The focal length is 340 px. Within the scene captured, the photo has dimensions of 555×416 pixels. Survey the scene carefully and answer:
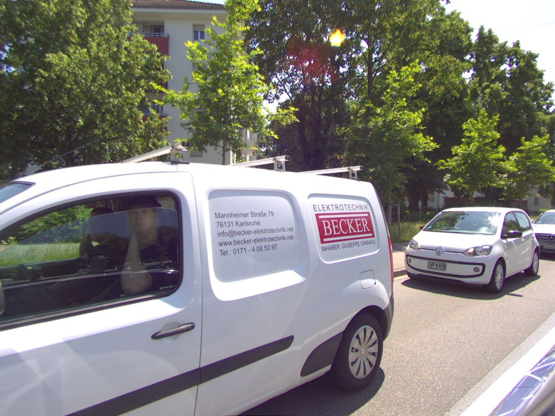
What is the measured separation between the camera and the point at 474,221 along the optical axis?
26.4 ft

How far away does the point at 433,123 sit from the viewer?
25015 millimetres

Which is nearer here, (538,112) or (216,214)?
(216,214)

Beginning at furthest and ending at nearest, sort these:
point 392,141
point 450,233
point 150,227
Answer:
point 392,141
point 450,233
point 150,227

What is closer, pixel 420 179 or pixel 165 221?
pixel 165 221

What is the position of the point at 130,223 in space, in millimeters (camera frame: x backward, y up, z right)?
(-1681, -75, -735)

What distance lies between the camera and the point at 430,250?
663cm

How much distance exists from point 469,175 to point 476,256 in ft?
47.8

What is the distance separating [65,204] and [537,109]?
4320 centimetres

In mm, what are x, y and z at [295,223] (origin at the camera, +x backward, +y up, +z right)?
(-2497, -109, 125)

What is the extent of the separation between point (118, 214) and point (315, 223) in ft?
4.76

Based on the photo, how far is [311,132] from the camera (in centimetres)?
1627

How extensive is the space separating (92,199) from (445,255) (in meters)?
6.24

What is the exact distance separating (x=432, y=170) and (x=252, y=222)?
1018 inches

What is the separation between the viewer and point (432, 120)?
2508 centimetres

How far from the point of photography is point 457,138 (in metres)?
24.3

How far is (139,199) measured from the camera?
6.02ft

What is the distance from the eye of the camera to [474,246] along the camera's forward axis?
6.20 m

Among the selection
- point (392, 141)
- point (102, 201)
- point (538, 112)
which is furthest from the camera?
point (538, 112)

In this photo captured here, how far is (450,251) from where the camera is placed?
6.36 metres

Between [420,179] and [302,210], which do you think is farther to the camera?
[420,179]

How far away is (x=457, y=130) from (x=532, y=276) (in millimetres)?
19093

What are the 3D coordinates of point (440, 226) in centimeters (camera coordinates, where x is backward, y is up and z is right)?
(-851, -43, 391)
